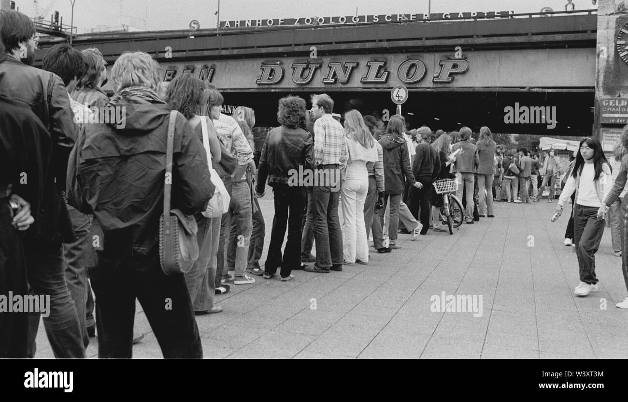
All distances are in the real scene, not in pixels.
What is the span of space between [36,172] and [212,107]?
9.65 feet

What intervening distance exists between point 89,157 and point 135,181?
0.27 metres

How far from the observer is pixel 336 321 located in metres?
5.48

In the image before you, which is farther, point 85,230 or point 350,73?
point 350,73

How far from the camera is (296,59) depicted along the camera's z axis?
95.5 ft

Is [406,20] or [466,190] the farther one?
[406,20]

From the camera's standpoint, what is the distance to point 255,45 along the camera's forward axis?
29.9 metres

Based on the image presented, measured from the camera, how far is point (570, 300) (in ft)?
22.5

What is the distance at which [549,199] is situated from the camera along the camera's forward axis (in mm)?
26578

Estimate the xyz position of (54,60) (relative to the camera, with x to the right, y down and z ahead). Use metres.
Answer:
(-1.90, -1.03, 4.54)

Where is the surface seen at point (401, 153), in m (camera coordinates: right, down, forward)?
(1.45, -0.79, 10.20)

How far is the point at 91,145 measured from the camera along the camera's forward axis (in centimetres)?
308

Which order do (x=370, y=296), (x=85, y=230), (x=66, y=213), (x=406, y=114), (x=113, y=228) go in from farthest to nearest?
(x=406, y=114), (x=370, y=296), (x=85, y=230), (x=66, y=213), (x=113, y=228)

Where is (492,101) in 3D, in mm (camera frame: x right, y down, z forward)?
(8248, -4576, 28562)

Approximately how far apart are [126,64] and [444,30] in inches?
953

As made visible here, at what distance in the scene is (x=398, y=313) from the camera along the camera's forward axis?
19.2ft

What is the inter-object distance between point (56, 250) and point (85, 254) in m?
0.99

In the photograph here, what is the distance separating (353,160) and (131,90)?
18.1ft

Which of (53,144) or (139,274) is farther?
(53,144)

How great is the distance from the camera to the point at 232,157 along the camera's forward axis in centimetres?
574

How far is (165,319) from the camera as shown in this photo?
3.06 m

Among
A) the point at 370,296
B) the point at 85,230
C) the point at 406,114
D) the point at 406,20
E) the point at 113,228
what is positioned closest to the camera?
the point at 113,228

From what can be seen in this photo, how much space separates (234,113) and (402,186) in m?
3.48
